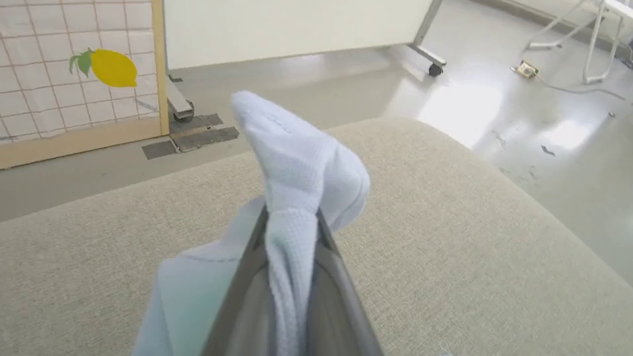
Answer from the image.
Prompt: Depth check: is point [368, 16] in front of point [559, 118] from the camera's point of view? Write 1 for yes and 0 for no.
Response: 1

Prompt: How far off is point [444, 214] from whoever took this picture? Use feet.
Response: about 1.1 feet

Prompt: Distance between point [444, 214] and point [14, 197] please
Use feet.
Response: about 2.5 feet

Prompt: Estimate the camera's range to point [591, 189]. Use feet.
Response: about 4.2 feet

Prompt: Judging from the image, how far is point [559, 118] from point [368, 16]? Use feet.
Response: about 3.5 feet

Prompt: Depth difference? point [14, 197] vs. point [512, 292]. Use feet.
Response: about 0.9 feet

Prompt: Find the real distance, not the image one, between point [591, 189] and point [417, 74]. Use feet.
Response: about 2.6 feet

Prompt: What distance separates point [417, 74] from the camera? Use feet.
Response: about 4.9 feet

